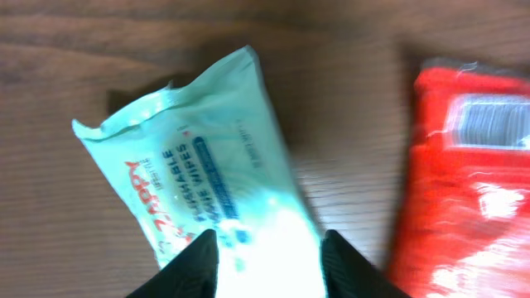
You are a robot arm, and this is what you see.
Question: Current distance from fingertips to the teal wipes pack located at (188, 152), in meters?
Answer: approximately 0.046 m

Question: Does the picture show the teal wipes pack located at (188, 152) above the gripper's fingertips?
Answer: yes

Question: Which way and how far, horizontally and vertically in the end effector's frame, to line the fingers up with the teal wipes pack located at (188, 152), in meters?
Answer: left 0.030 m / up 0.024 m

